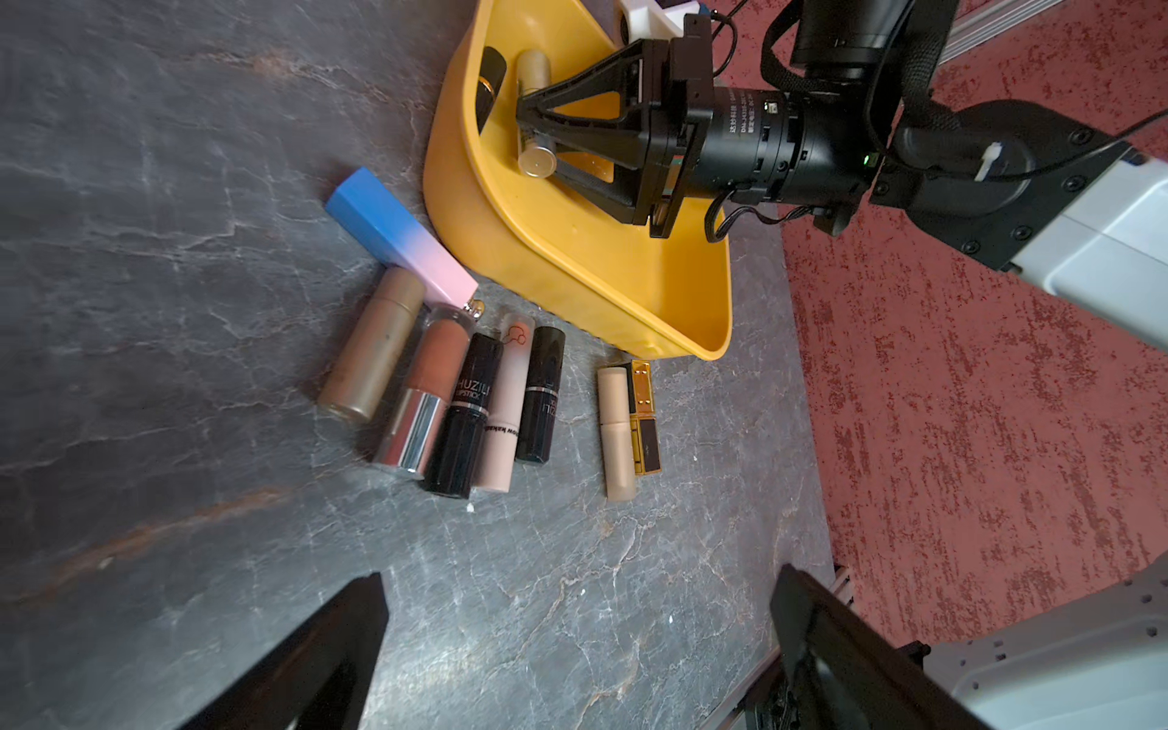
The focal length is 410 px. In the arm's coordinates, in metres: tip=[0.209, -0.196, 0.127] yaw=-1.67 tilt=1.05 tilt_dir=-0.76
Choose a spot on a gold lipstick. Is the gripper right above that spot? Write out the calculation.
Gold lipstick: at (535, 69)
Where the gripper would land: (373, 549)
Error right in the image ≈ 0.049 m
Error up in the image ≈ 0.259 m
Image right, in the arm's axes = (cos(yaw), sin(yaw)) = (cos(-1.67), sin(-1.67)) = (-0.099, -0.995)
Image up, in the arm's axes = (-sin(yaw), cos(yaw)) = (0.995, -0.099)
Move = error right * image right + error up * image up = 0.049 * (-0.099, -0.995) + 0.259 * (0.995, -0.099) = (0.253, -0.074) m
New position = tip + move = (0.209, -0.196) + (0.253, -0.074) = (0.462, -0.270) m
Distance to move = sqrt(0.253^2 + (-0.074)^2) = 0.264 m
Lined up (within 0.02 m)? 0.264 >= 0.02, so no
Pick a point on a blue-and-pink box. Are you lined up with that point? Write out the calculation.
Blue-and-pink box: at (399, 233)
Where the gripper would land: (373, 549)
Error right in the image ≈ -0.015 m (measured in the arm's xy plane; from this camera angle, the point appears right of the landing spot)
Error up in the image ≈ 0.127 m
Image right, in the arm's axes = (cos(yaw), sin(yaw)) = (cos(-1.67), sin(-1.67)) = (-0.099, -0.995)
Image up, in the arm's axes = (-sin(yaw), cos(yaw)) = (0.995, -0.099)
Move = error right * image right + error up * image up = -0.015 * (-0.099, -0.995) + 0.127 * (0.995, -0.099) = (0.128, 0.002) m
New position = tip + move = (0.209, -0.196) + (0.128, 0.002) = (0.337, -0.194) m
Distance to move = sqrt(0.128^2 + 0.002^2) = 0.128 m
Lined up (within 0.02 m)? 0.128 >= 0.02, so no
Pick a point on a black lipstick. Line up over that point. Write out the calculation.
Black lipstick: at (490, 81)
Where the gripper would land: (373, 549)
Error right in the image ≈ 0.024 m
Error up in the image ≈ 0.237 m
Image right, in the arm's axes = (cos(yaw), sin(yaw)) = (cos(-1.67), sin(-1.67)) = (-0.099, -0.995)
Image up, in the arm's axes = (-sin(yaw), cos(yaw)) = (0.995, -0.099)
Move = error right * image right + error up * image up = 0.024 * (-0.099, -0.995) + 0.237 * (0.995, -0.099) = (0.233, -0.047) m
New position = tip + move = (0.209, -0.196) + (0.233, -0.047) = (0.442, -0.243) m
Distance to move = sqrt(0.233^2 + (-0.047)^2) = 0.238 m
Lined up to begin with (within 0.02 m)? 0.238 >= 0.02, so no
